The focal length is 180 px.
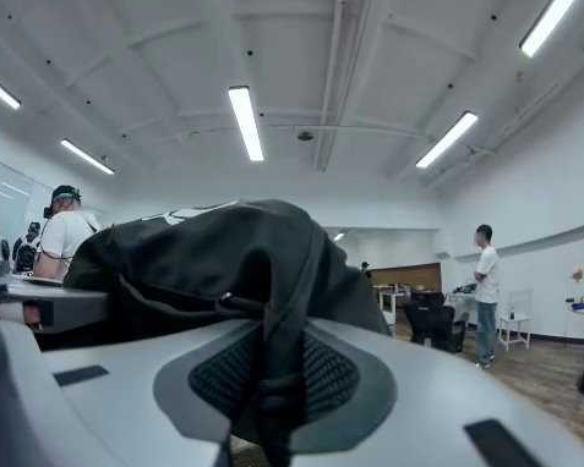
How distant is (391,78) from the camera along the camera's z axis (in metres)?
1.764

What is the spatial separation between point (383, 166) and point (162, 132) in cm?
459.2

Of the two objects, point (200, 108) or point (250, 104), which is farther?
point (200, 108)

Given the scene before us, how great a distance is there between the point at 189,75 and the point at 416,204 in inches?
191.71

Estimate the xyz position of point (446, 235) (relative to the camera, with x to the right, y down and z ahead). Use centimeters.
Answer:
(350.6, 7.6, 353.0)

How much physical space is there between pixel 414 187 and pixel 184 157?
5.278 m

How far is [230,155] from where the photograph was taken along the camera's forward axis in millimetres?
3566

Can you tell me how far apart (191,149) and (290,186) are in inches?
87.91

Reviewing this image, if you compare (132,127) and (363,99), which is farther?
(132,127)

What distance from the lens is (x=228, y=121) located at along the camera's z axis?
2703 mm

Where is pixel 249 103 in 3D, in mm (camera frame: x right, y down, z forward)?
(-404, -1258, 1510)

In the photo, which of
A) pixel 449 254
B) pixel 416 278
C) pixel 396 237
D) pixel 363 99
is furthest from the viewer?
pixel 396 237

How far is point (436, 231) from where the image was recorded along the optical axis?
3.797 m

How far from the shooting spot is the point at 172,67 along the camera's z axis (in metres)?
1.644

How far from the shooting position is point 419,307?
1498 millimetres

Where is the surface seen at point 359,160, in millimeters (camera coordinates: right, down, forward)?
(1393, -1481, 3509)

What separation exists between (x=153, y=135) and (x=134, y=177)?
1.447 metres

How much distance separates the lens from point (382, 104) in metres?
2.179

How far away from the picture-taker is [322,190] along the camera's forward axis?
3673 mm

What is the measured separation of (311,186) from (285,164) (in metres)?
0.731

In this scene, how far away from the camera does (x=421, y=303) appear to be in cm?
147.7

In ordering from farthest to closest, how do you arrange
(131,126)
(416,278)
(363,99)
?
(416,278), (131,126), (363,99)
